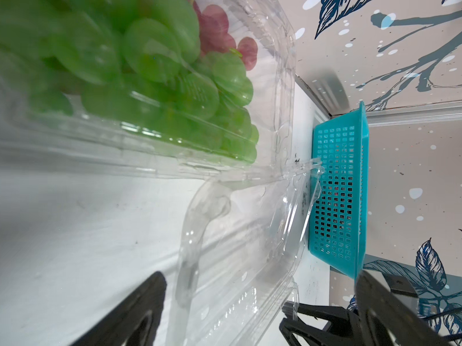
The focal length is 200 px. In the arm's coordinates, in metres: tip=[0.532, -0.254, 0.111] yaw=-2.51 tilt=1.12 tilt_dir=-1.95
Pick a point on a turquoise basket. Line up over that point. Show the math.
Turquoise basket: at (342, 136)
Going straight down, the gripper lands at: (151, 246)
Offset right in the picture: about 0.355 m
Offset up in the picture: about 0.123 m
Picture right, in the arm's axes = (cos(yaw), sin(yaw)) = (cos(-2.51), sin(-2.51)) = (-0.807, -0.590)
Picture up, in the arm's axes = (-sin(yaw), cos(yaw)) = (0.590, -0.807)
Move = offset right * picture right + offset up * picture up = 0.355 * (-0.807, -0.590) + 0.123 * (0.590, -0.807) = (-0.214, -0.309) m
Target = tip + move = (0.532, -0.254) + (-0.214, -0.309) = (0.318, -0.563) m
Length of the move = sqrt((-0.214)^2 + (-0.309)^2) = 0.376 m
Lined up already (within 0.02 m)? 0.376 >= 0.02, so no
